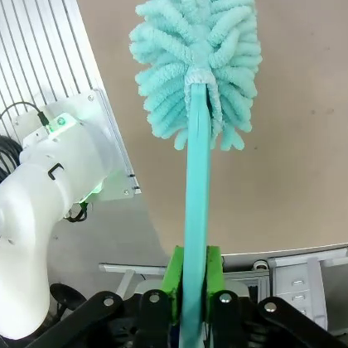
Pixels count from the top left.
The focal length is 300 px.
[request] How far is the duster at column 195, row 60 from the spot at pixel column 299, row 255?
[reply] 163.0 centimeters.
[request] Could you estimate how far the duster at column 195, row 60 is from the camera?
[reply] 12.5 centimeters.
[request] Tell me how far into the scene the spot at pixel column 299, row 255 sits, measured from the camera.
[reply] 151.6 centimeters.
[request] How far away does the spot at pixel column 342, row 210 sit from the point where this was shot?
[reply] 39.7 centimeters.
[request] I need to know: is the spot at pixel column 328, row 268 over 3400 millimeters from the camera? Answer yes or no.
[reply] No.
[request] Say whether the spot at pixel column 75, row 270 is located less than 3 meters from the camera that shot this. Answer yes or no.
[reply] Yes.
